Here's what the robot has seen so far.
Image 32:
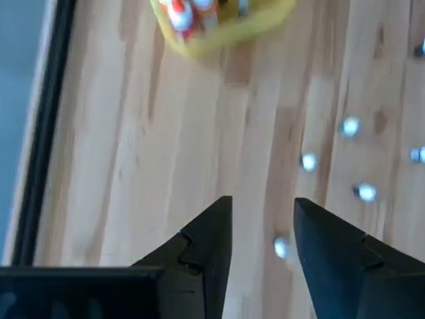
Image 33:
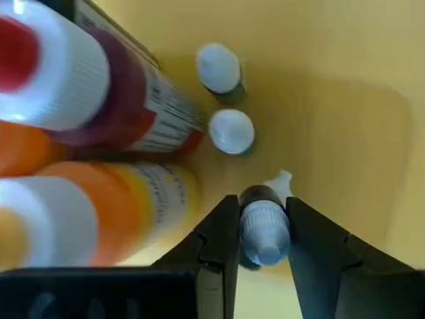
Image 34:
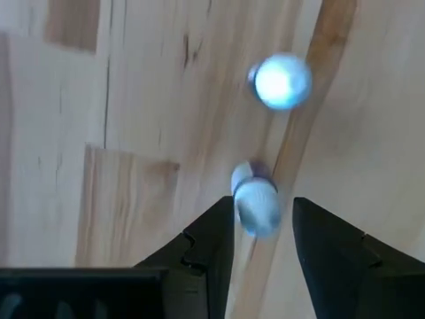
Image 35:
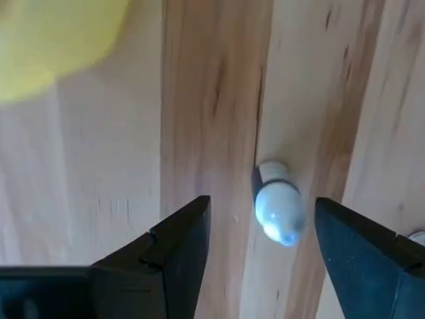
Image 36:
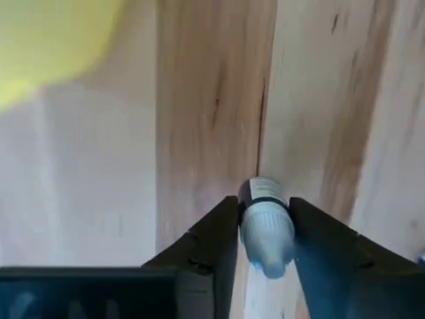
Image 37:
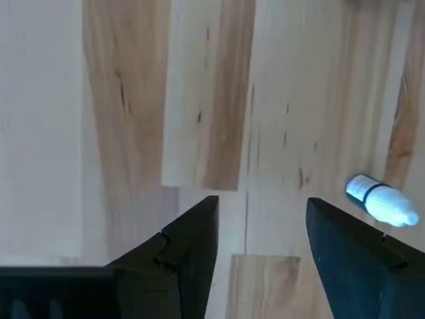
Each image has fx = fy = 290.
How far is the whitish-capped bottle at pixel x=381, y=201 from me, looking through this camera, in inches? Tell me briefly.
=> About 5.3 in.
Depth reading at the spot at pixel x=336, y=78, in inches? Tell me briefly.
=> It's 6.2 in away.
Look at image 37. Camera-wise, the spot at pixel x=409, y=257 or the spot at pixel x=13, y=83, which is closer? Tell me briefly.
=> The nearer one is the spot at pixel x=409, y=257.
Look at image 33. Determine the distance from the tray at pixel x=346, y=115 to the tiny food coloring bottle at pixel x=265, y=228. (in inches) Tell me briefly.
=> That's roughly 3.4 in.
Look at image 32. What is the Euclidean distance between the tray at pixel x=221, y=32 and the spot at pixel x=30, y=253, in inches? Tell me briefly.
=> Best guess: 16.3 in.
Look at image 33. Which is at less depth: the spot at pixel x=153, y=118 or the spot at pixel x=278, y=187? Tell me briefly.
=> the spot at pixel x=153, y=118
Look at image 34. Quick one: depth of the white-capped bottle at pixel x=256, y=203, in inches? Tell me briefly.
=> 4.3 in, roughly.
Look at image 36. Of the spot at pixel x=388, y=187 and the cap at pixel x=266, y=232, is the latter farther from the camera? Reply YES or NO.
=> NO
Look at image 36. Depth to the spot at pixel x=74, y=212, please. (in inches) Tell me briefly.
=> Estimated at 5.1 in.
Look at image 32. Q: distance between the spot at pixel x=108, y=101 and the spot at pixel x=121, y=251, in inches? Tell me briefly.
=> About 8.7 in.
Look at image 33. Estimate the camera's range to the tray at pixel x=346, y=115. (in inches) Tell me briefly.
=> 5.4 in.
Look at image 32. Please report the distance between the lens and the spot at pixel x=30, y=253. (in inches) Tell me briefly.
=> I'd estimate 17.1 in.
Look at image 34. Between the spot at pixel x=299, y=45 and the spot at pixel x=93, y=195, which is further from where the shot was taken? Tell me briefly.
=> the spot at pixel x=93, y=195
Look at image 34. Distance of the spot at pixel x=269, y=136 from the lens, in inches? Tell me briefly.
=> 5.3 in.
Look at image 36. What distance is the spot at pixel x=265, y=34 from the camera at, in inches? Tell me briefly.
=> Approximately 4.1 in.
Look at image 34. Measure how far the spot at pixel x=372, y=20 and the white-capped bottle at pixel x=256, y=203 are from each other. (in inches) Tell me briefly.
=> Somewhere around 3.7 in.
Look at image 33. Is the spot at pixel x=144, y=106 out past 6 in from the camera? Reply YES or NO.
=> NO
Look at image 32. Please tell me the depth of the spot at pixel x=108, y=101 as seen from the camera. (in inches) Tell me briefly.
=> Approximately 17.4 in.
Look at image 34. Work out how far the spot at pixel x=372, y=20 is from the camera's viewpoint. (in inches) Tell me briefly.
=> Around 4.6 in.
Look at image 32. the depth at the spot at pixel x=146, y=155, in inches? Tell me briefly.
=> Close to 17.0 in.
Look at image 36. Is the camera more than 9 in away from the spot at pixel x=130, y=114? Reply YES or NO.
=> NO
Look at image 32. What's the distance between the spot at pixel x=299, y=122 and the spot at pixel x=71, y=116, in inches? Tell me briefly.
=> 13.2 in or so.
